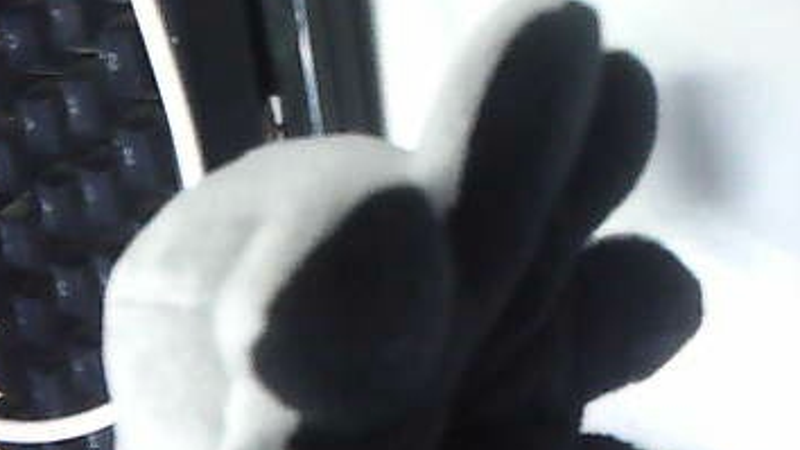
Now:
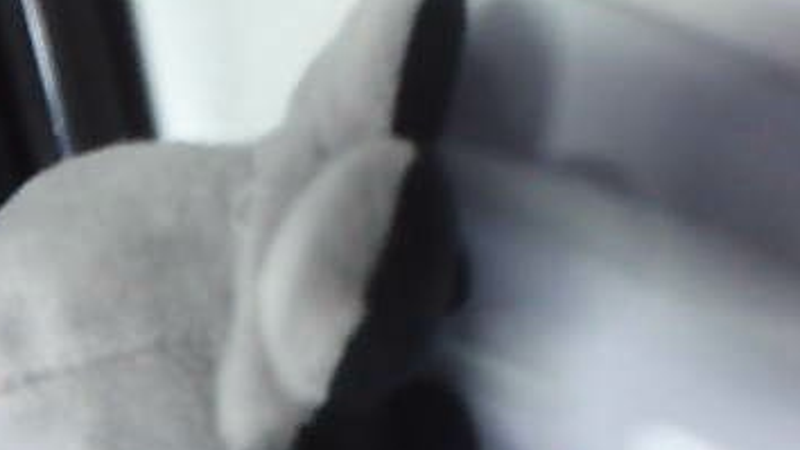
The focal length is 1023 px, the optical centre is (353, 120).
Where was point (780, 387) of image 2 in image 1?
out of view
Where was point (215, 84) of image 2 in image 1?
out of view
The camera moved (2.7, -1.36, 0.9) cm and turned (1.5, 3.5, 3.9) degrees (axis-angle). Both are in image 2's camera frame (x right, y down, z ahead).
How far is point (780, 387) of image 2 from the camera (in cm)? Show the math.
Match in image 1: out of view, so can't triangulate
Depth by eye ≈ 10.8 cm
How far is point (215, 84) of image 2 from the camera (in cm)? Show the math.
Match in image 1: out of view, so can't triangulate
Depth by eye ≈ 17.0 cm
